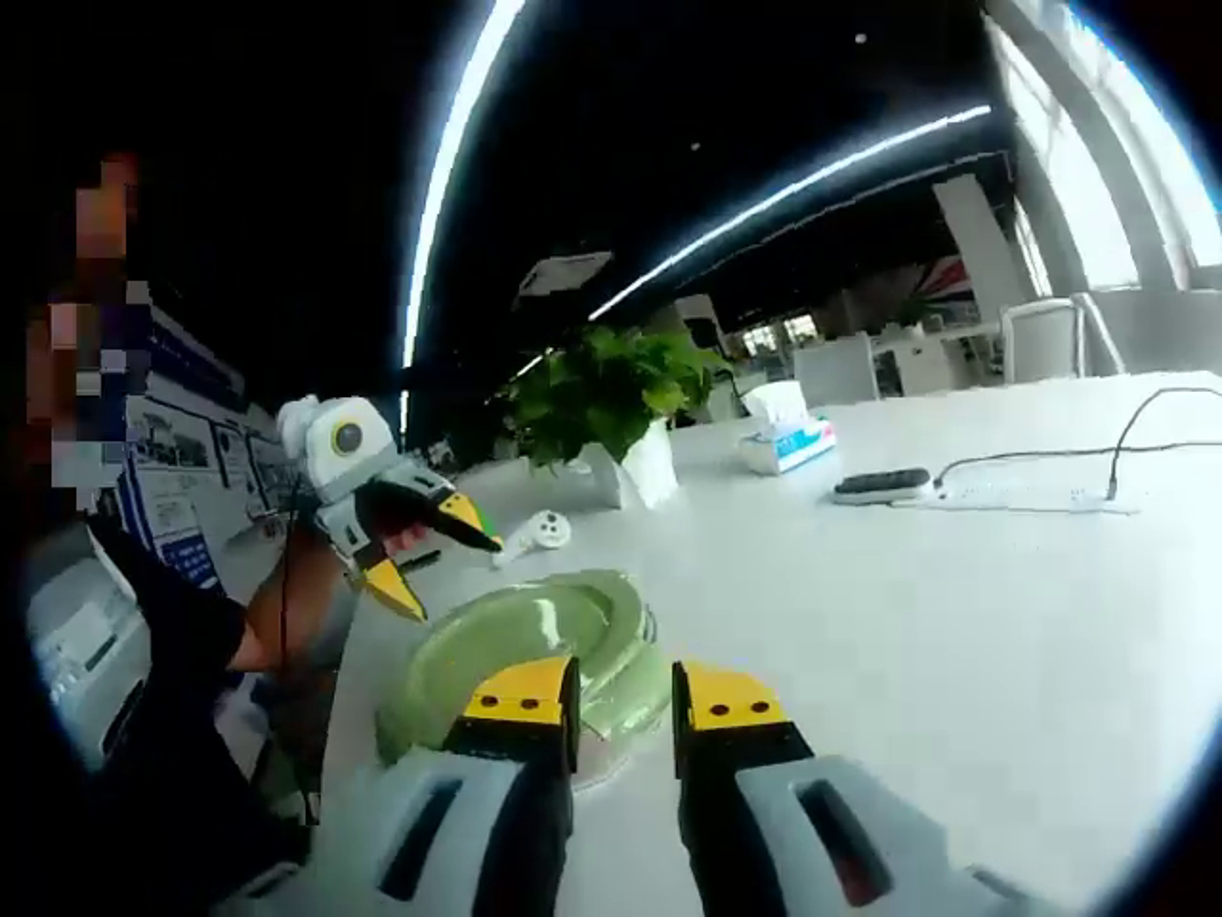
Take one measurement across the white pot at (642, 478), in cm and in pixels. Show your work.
Physical size ≈ 14.2 cm
Edge pixels: (595, 485), (670, 457)
Apparent size = √((670 - 595)² + (485 - 457)²) = 80 px
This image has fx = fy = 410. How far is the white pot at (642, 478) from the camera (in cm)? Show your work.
Depth = focal length · physical size / apparent size = 410 · 14.2 / 80 = 72.8 cm
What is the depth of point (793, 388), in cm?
65.8
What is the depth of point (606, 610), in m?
0.228
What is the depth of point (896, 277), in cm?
404.5
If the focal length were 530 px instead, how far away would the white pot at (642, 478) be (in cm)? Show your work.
Depth = focal length · physical size / apparent size = 530 · 14.2 / 80 = 94.1 cm
